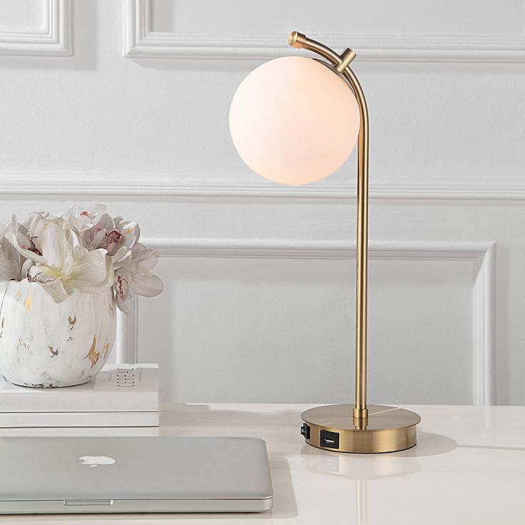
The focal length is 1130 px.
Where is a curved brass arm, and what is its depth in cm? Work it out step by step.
Position in the image: (362, 213)
Opposite edges: (334, 51), (365, 424)
Span in the image = sqrt((365 - 334)**2 + (424 - 51)**2) = 374 px
Physical span ~ 45.0 cm
Distance = focal length * physical span / span in the image = 1130 * 45.0 / 374 = 136.0 cm
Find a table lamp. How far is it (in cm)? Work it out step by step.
Position in the image: (307, 151)
Opposite edges: (289, 34), (369, 451)
Span in the image = sqrt((369 - 289)**2 + (451 - 34)**2) = 425 px
Physical span ~ 48.4 cm
Distance = focal length * physical span / span in the image = 1130 * 48.4 / 425 = 128.7 cm
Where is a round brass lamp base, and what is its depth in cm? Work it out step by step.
Position in the image: (359, 431)
Opposite edges: (302, 427), (415, 430)
Span in the image = sqrt((415 - 302)**2 + (430 - 427)**2) = 113 px
Physical span ~ 13.3 cm
Distance = focal length * physical span / span in the image = 1130 * 13.3 / 113 = 133.0 cm
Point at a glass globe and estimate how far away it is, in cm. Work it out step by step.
Position in the image: (294, 120)
Opposite edges: (232, 100), (355, 140)
Span in the image = sqrt((355 - 232)**2 + (140 - 100)**2) = 129 px
Physical span ~ 14.6 cm
Distance = focal length * physical span / span in the image = 1130 * 14.6 / 129 = 127.9 cm
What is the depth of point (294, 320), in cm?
185.4
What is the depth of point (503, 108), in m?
1.844
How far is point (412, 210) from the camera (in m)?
1.842
